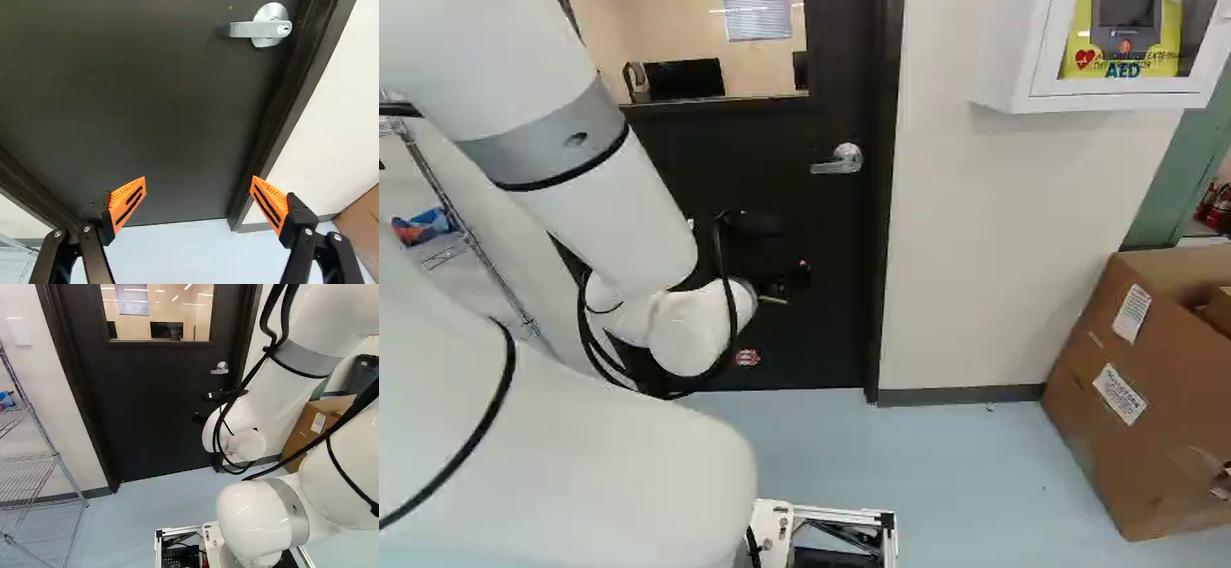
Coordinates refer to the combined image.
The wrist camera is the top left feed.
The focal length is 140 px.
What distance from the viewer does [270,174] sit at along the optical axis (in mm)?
556

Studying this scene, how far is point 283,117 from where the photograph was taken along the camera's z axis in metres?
0.390

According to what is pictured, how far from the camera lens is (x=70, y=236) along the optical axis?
4.06 inches

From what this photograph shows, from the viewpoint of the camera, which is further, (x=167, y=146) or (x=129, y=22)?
(x=167, y=146)

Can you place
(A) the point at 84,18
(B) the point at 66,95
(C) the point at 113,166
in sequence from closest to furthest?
1. (A) the point at 84,18
2. (B) the point at 66,95
3. (C) the point at 113,166

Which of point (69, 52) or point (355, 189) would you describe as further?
point (355, 189)

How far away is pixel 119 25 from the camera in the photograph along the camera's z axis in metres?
0.298

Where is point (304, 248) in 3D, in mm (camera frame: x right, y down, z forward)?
(73, 67, 91)

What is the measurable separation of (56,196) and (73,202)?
7.2 centimetres

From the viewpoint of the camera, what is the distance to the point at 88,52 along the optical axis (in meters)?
0.324

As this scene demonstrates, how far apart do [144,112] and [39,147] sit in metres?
0.390

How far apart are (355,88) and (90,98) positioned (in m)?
0.718

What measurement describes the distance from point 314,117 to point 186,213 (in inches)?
30.33

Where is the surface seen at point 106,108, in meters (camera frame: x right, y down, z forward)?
(-0.252, -0.116, 0.408)

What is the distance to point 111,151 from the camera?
0.506m

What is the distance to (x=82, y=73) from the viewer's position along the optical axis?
350mm

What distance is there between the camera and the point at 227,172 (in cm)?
63.8
